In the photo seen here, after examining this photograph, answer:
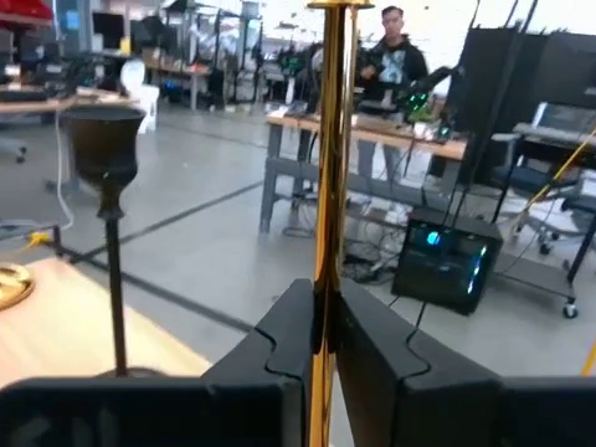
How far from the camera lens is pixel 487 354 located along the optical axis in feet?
6.497

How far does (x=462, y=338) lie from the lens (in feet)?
6.788

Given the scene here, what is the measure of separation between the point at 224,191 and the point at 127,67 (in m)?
2.249

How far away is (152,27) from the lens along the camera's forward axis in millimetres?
5220

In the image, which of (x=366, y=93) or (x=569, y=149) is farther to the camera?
(x=366, y=93)

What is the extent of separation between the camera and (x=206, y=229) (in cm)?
280.8

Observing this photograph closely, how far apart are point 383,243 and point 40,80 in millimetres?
2468

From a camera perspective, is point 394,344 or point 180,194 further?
point 180,194

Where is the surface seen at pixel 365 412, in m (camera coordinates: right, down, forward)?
(0.012, 0.035, 0.075)

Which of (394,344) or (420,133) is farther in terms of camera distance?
(420,133)

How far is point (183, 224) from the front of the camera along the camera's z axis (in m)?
2.822

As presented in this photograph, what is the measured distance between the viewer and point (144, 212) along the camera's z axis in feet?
9.542

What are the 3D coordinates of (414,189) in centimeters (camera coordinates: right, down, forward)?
(69.9, -20.6, 245.9)

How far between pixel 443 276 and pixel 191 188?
2228 millimetres

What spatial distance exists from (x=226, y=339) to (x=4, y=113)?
5.429 feet

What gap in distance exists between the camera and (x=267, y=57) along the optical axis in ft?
18.711

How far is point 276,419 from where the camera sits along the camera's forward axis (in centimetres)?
3.5
